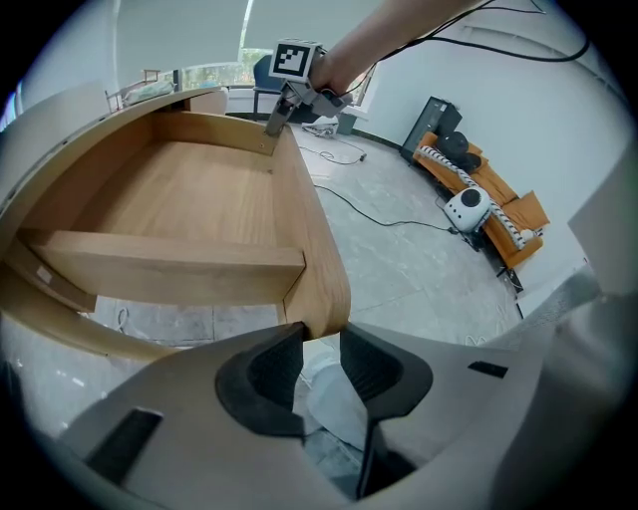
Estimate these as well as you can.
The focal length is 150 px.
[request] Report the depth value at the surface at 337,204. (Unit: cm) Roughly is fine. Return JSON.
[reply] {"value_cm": 77}
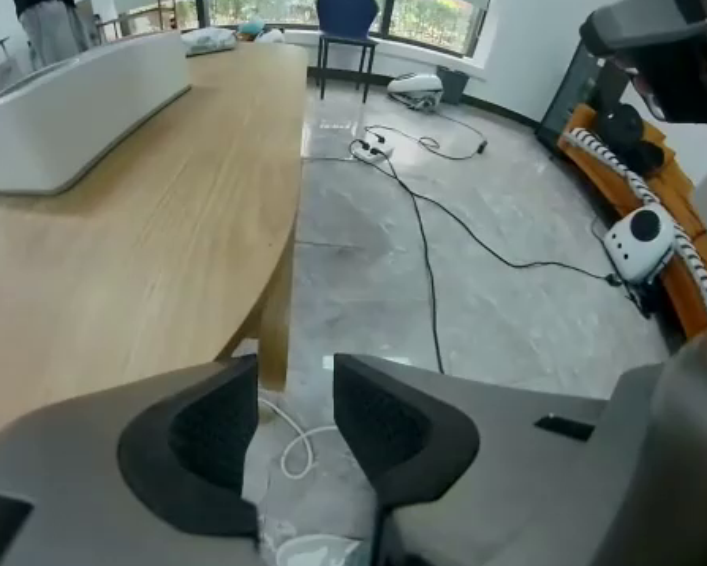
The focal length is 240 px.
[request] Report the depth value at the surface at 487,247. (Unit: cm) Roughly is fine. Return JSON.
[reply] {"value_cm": 85}
